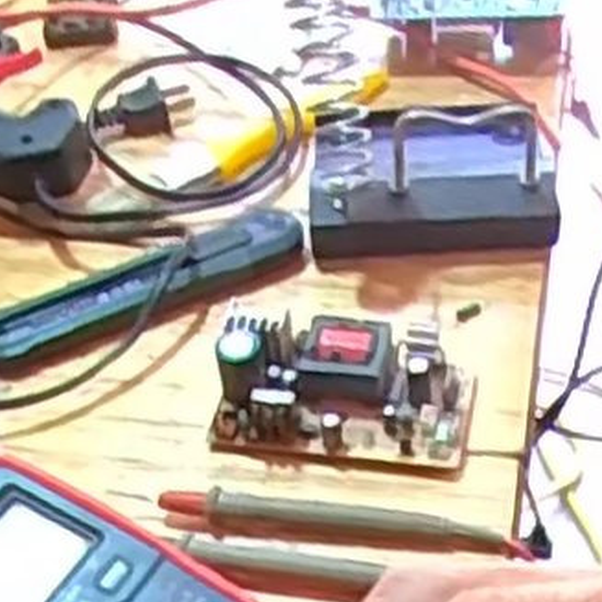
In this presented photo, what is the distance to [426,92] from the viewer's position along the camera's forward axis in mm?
646

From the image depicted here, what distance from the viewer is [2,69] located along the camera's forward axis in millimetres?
635

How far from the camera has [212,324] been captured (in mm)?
538

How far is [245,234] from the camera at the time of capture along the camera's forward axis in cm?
55.2

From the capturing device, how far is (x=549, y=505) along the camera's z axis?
1126 millimetres

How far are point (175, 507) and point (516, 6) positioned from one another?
0.322 m

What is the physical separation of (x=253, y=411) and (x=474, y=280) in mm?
125

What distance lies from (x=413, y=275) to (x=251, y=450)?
4.65 inches

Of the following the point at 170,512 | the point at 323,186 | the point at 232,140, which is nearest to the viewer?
the point at 170,512

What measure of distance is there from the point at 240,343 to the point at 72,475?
0.276 ft

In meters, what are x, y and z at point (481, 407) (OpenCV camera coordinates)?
(0.072, 0.043, 0.500)

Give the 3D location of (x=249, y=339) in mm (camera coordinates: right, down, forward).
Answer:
(-20, 15, 480)

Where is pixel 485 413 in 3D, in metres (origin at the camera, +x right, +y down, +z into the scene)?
(0.073, 0.045, 0.498)

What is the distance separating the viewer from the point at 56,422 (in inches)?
20.01

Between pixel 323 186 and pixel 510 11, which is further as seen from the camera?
pixel 510 11

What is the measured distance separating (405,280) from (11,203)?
0.598 feet

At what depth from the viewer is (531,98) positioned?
63.2 centimetres

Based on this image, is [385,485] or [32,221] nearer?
[385,485]

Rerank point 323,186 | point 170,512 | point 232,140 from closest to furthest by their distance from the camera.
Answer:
point 170,512, point 323,186, point 232,140

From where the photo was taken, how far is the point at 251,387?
0.480 m

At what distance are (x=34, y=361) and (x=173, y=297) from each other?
0.065 m

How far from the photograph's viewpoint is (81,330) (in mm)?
531

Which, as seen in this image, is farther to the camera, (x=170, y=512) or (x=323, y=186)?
(x=323, y=186)
